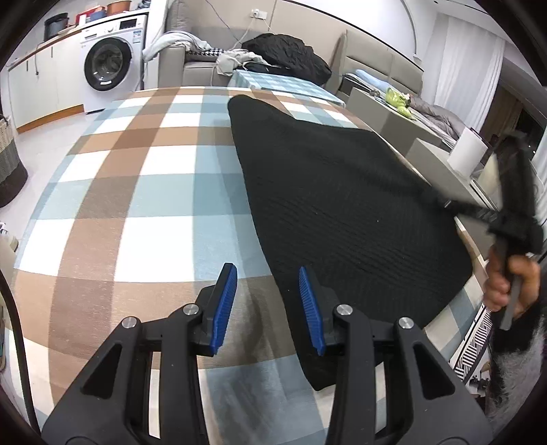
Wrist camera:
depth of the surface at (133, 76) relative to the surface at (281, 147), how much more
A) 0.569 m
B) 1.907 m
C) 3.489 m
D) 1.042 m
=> D)
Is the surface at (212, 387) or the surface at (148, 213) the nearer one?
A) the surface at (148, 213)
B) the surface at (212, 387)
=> B)
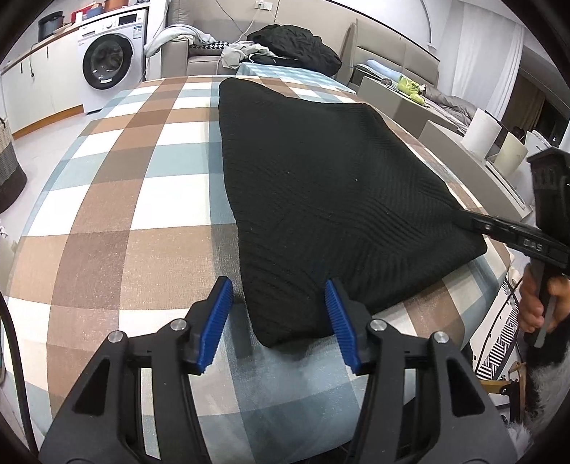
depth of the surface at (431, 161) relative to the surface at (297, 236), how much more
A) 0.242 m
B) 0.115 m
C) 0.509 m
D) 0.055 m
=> A)
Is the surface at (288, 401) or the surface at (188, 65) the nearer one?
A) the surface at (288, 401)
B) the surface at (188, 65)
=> A)
